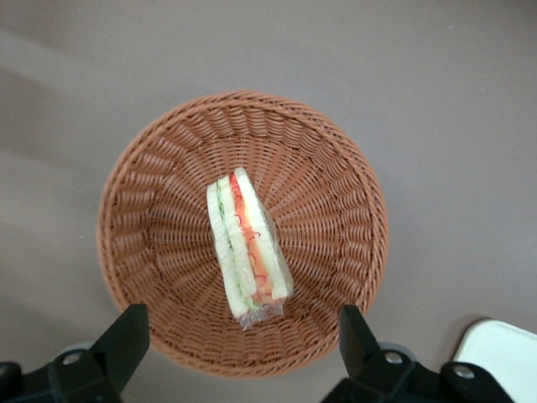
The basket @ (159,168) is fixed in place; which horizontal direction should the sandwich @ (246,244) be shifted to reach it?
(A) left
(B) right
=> A
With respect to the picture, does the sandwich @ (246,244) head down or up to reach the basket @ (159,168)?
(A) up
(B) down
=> A
